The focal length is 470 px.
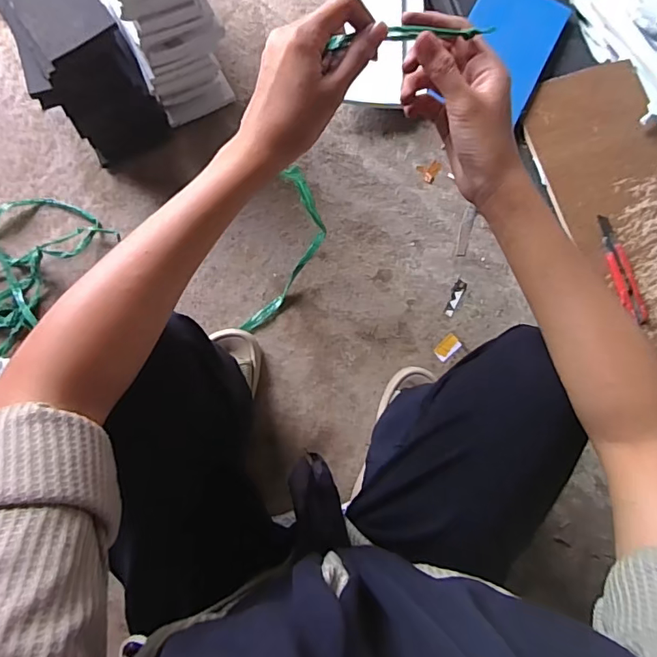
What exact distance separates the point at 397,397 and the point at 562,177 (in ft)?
1.471

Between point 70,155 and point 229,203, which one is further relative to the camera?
point 70,155

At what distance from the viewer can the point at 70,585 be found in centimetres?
21.3

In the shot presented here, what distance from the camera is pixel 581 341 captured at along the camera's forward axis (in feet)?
1.070

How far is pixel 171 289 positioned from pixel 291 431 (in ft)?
1.544

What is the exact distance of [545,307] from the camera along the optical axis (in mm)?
342

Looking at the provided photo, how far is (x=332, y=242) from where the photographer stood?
801 millimetres

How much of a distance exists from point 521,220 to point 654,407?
0.150 meters

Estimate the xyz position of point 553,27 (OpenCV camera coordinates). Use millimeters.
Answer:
(372, -498, 780)

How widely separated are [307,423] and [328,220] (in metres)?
0.338

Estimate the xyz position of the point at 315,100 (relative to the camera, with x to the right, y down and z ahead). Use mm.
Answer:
(-8, -150, 310)

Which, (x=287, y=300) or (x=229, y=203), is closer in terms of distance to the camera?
(x=229, y=203)

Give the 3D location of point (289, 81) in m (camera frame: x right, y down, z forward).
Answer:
(-0.025, -0.159, 0.303)

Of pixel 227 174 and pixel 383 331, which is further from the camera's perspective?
pixel 383 331

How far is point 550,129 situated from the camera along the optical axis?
0.773 m

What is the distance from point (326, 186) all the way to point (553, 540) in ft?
2.220

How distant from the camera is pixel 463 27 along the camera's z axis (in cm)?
32.2

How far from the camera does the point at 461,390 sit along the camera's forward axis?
0.407 metres

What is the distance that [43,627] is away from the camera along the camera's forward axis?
19.2 cm

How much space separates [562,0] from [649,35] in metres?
0.161

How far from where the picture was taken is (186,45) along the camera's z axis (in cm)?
69.2
